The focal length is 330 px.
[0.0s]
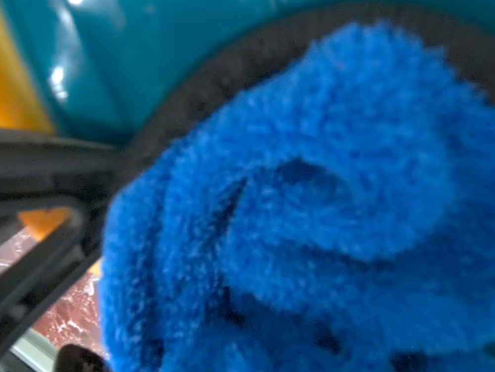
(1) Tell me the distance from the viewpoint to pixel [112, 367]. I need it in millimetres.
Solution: 63mm
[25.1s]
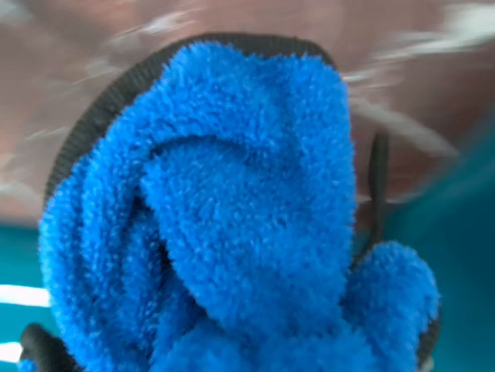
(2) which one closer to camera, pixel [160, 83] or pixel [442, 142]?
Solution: pixel [160, 83]
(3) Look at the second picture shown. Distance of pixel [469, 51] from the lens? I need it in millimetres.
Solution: 146mm
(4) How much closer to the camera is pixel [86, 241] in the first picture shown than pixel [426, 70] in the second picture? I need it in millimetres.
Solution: 82mm
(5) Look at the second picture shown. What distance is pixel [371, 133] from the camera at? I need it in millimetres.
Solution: 162mm
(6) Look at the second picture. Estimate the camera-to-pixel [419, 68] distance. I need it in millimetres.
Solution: 152mm
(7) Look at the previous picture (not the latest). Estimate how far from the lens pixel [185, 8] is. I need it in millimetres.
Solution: 55mm
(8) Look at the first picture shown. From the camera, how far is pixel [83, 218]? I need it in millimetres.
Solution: 66mm
